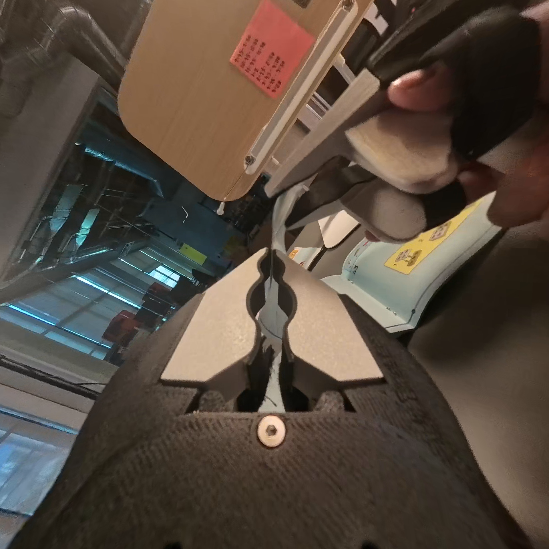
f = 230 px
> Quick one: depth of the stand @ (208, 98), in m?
0.314 m.
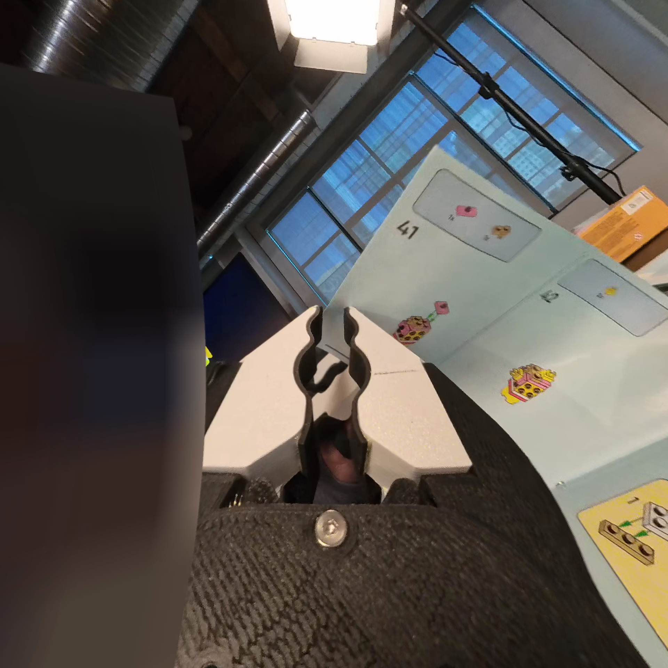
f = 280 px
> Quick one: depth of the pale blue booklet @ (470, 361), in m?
0.161 m.
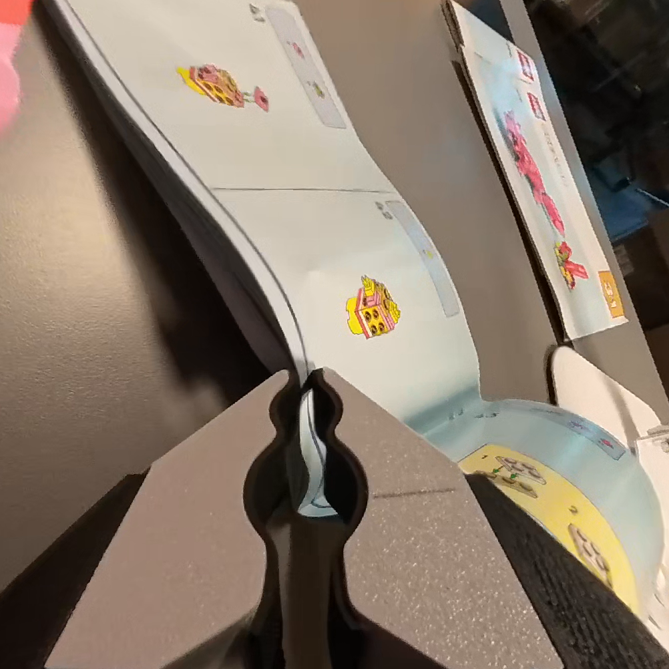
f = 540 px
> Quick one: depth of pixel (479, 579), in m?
0.072 m.
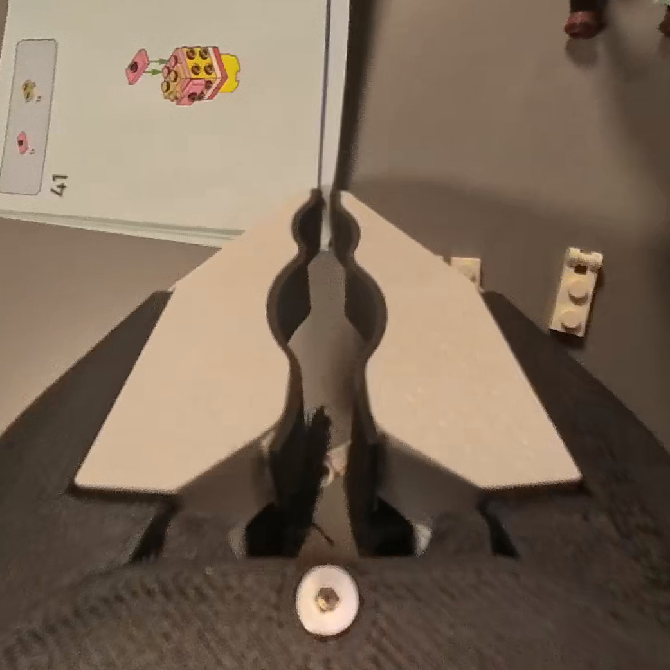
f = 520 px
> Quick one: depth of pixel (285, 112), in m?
0.149 m.
